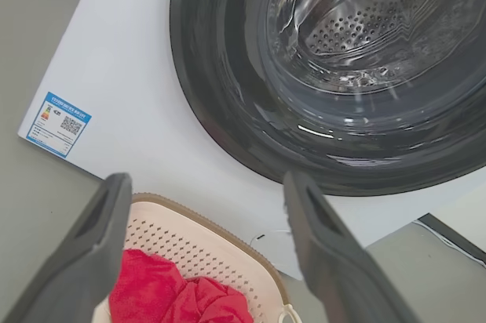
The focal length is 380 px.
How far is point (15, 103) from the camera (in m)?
0.665
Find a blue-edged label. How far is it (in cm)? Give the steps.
Location: (62, 120)
Edge pixels: (38, 115), (77, 138)
Size in the image = √((77 − 38)² + (138 − 115)²) = 45 px
Real size ≈ 6.6 cm
Distance from the camera = focal length × real size / size in the image = 380 × 6.6 / 45 = 55.7 cm
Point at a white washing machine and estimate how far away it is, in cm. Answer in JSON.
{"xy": [359, 22], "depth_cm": 47.4}
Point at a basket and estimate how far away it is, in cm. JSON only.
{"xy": [170, 231], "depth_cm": 56.9}
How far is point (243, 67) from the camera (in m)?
0.486
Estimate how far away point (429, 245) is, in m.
1.217
